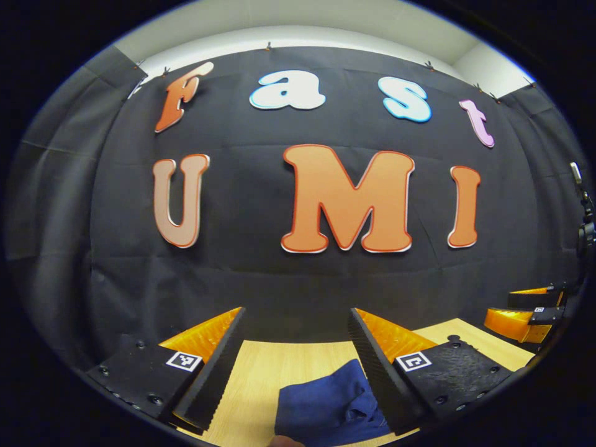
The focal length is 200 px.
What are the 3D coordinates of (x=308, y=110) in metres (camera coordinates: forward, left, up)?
(0.428, -0.026, 0.326)

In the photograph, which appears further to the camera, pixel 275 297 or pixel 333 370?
pixel 275 297

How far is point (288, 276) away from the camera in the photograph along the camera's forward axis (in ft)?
1.60

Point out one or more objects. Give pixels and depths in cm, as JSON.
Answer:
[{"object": "light wooden table", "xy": [261, 372], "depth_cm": 33.9}]

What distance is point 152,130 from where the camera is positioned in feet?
1.43

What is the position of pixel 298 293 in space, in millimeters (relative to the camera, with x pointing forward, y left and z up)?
(493, -1, -211)

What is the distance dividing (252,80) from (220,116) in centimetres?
16.6

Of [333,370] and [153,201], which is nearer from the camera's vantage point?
[333,370]

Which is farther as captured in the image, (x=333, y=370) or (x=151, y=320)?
(x=151, y=320)

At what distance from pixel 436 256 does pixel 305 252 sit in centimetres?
32.8

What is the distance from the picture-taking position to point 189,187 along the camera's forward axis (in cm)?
45.2

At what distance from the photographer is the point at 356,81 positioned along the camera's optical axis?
390 millimetres

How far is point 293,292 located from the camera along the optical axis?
49.3 centimetres

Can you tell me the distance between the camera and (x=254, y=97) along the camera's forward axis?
0.42m

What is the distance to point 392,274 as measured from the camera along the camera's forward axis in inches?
17.15

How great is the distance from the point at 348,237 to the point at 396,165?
0.22m

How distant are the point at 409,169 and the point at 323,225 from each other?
25.4 cm

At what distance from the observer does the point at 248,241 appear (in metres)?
0.48
